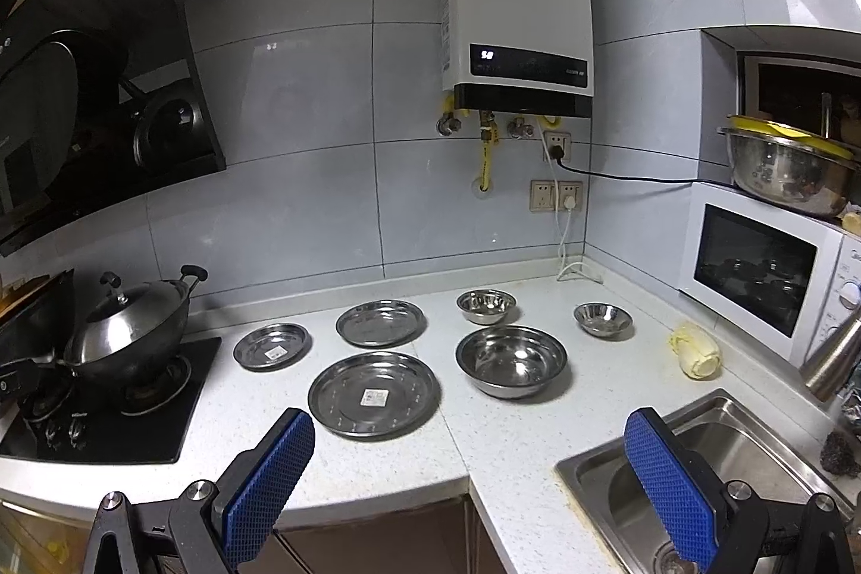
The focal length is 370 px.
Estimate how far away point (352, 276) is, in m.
0.834
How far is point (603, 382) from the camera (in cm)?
57.3
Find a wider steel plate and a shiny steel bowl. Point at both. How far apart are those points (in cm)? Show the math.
Wider steel plate: at (380, 392), depth ≈ 56.0 cm
Shiny steel bowl: at (509, 363), depth ≈ 61.4 cm
Offset across the image ≈ 21.4 cm
Depth offset = 61.4 - 56.0 = 5.4 cm
Distance = sqrt(offset across the image^2 + depth offset^2) = sqrt(21.4^2 + 5.4^2) = 22.1 cm
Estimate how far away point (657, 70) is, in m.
0.596
